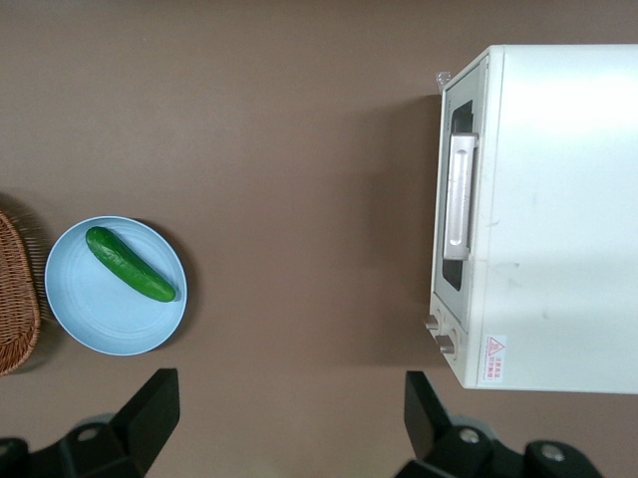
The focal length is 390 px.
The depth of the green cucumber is 58.0 cm.
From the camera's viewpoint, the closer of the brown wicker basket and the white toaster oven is the white toaster oven.
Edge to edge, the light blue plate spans 22.8 cm.
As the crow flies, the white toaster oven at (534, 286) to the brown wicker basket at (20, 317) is 76.2 cm.
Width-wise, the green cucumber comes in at 4.2 cm.
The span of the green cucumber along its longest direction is 16.2 cm.
